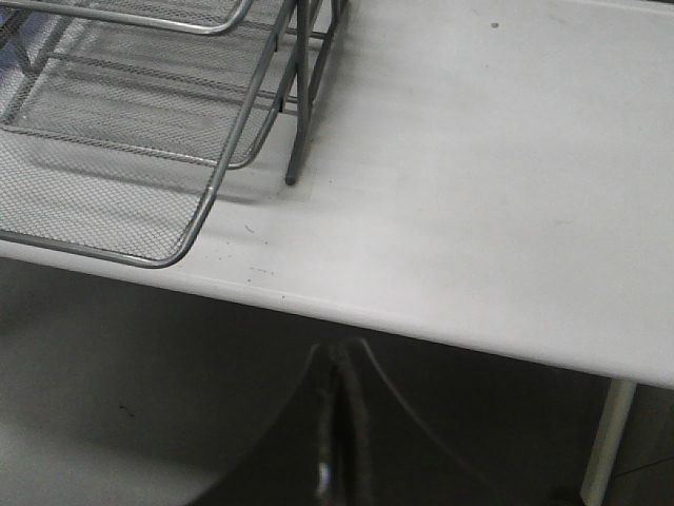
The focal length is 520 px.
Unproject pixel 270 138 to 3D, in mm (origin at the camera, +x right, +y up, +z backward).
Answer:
(-62, 99, -504)

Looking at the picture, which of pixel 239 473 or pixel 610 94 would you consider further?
pixel 610 94

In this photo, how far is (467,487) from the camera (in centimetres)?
6.2

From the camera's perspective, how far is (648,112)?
0.53 metres

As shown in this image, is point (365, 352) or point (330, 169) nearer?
point (365, 352)

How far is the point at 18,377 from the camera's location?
3.697ft

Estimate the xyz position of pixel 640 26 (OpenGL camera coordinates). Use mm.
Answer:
(355, 247, -603)

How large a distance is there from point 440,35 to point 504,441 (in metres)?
0.78

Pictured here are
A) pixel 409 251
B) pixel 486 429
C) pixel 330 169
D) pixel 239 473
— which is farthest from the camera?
pixel 486 429

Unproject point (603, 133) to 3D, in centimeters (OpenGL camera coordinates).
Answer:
(26.6, 10.6, -51.5)

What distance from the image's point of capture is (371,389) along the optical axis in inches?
3.52

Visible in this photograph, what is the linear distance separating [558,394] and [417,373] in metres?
0.29

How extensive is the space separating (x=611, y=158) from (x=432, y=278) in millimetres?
225

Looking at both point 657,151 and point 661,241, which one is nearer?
point 661,241

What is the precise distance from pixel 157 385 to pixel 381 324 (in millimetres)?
853

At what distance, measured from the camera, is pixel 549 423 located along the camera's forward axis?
1016 mm

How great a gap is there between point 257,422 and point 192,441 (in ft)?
0.44

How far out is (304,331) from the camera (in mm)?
1142

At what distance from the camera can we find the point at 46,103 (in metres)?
0.53

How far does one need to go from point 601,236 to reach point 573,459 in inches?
28.22

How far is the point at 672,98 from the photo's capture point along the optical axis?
54.3cm

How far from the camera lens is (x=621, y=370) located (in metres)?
0.39

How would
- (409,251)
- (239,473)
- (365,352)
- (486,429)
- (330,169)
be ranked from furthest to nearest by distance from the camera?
(486,429), (330,169), (409,251), (365,352), (239,473)
